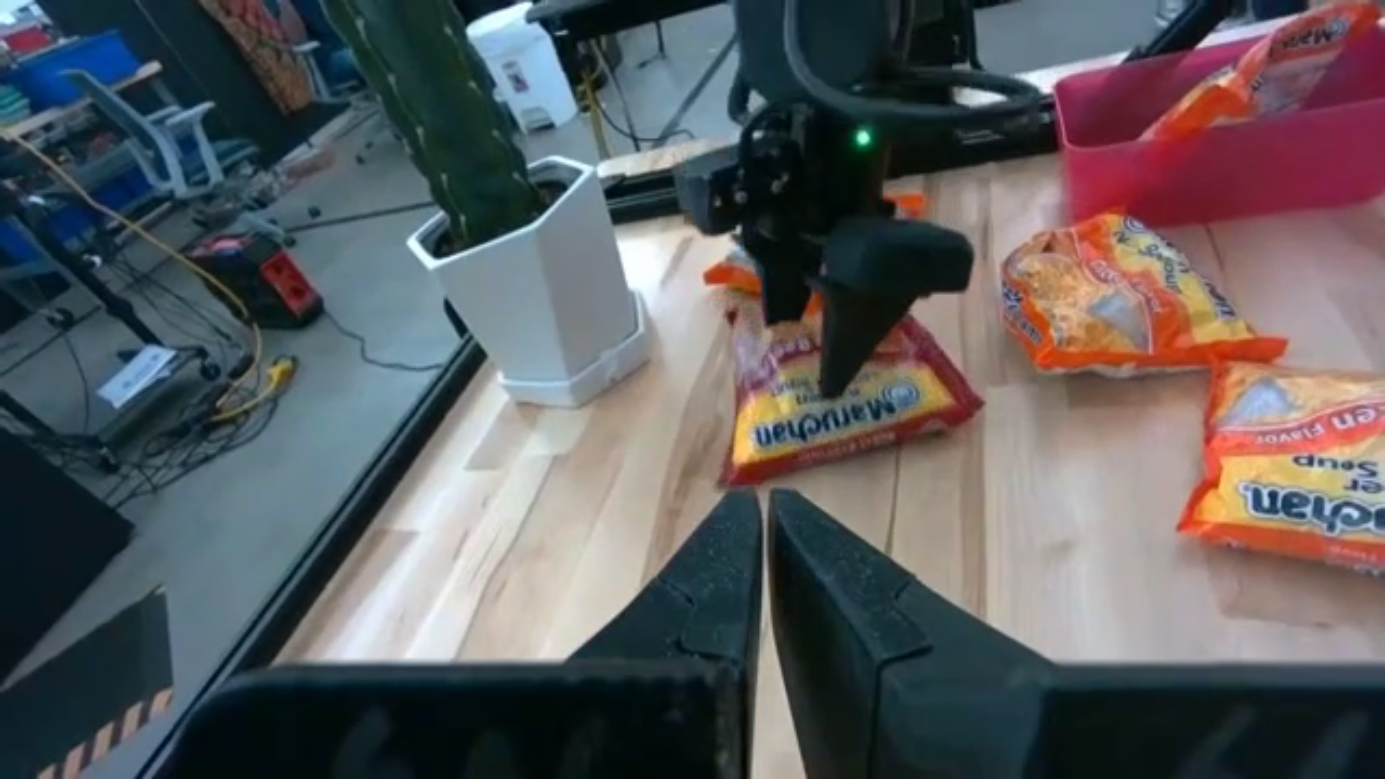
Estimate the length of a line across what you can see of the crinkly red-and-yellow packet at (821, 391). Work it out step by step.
Physical size ≈ 13.7 cm
Opposite edges: (736, 389), (977, 395)
Size in pixels = √((977 − 736)² + (395 − 389)²) = 241 px
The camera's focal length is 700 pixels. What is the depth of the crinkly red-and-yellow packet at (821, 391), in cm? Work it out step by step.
Distance from the camera = focal length × physical size / size in pixels = 700 × 13.7 / 241 = 39.8 cm
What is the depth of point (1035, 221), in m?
0.510
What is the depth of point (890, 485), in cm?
37.5
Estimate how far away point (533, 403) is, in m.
0.536
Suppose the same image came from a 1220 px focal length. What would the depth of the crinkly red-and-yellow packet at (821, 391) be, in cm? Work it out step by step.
Distance from the camera = focal length × physical size / size in pixels = 1220 × 13.7 / 241 = 69.4 cm
